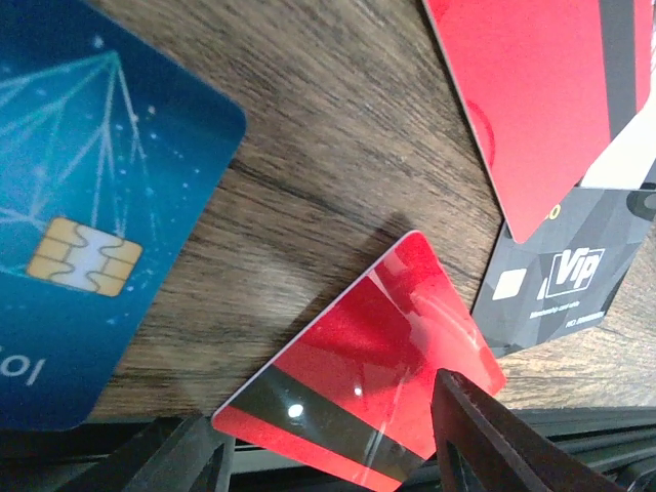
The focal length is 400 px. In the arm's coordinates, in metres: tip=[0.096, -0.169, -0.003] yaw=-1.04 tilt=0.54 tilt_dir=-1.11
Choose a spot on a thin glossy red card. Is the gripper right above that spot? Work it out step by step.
Thin glossy red card: at (338, 404)
Where the gripper would land: (334, 395)
Offset right in the image ~ -0.001 m
Offset up in the image ~ 0.001 m
Image right, in the arm's axes = (cos(yaw), sin(yaw)) = (cos(-1.04), sin(-1.04)) = (0.506, -0.862)
Image up, in the arm's axes = (-sin(yaw), cos(yaw)) = (0.862, 0.506)
Move = offset right * image right + offset up * image up = -0.001 * (0.506, -0.862) + 0.001 * (0.862, 0.506) = (0.000, 0.001) m
Goal = tip + move = (0.096, -0.169) + (0.000, 0.001) = (0.096, -0.168) m
Length of the move = sqrt(0.000**2 + 0.001**2) = 0.001 m
Lined up (within 0.02 m)? 0.001 < 0.02, so yes
